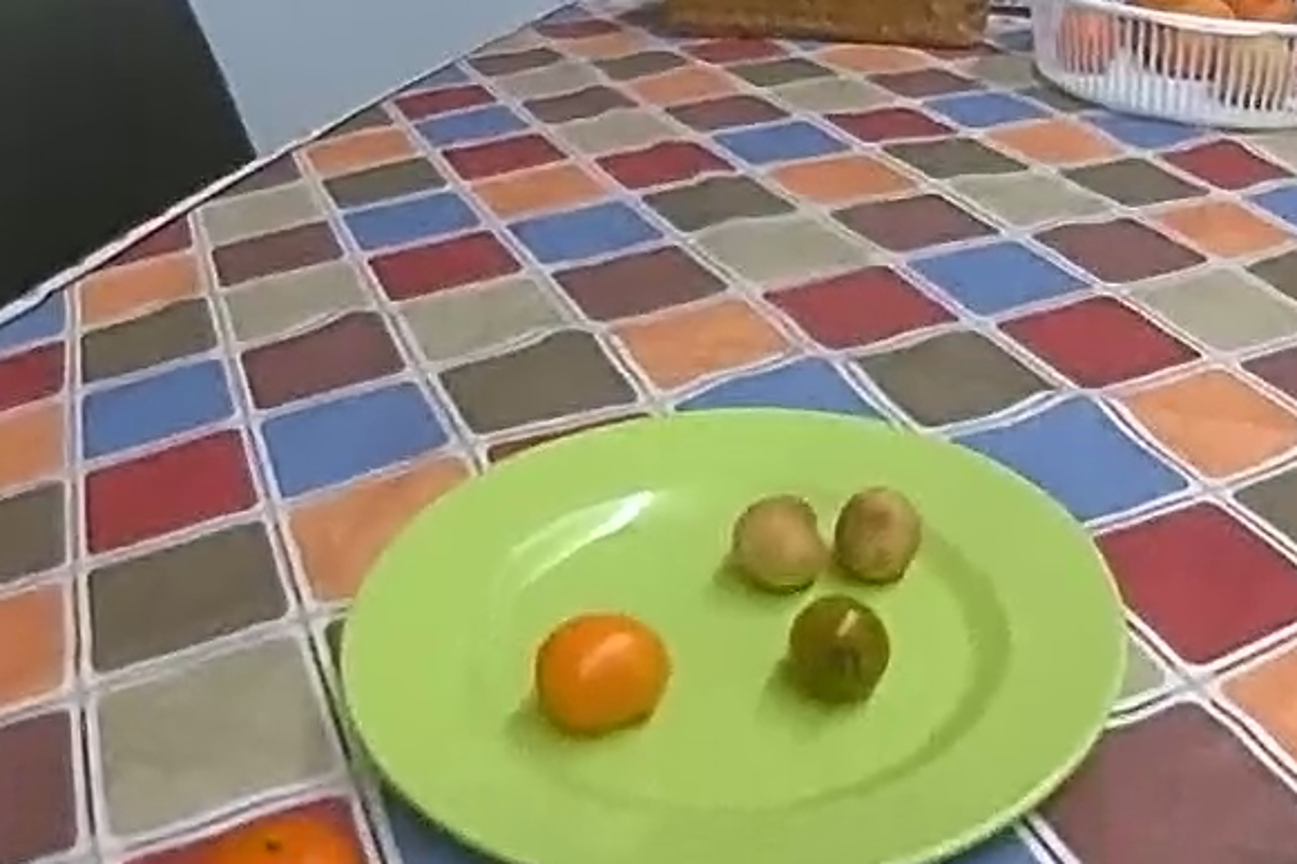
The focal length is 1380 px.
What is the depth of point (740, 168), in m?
0.758
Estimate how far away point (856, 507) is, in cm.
41.2
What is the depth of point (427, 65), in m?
1.766
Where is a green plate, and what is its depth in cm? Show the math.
Position in the image: (740, 793)
Endpoints: (344, 656), (1123, 656)
Size in pixels = 1123 - 344 = 779 px
True size ≈ 21.4 cm
Distance = focal length × true size / size in pixels = 1380 × 21.4 / 779 = 37.9 cm
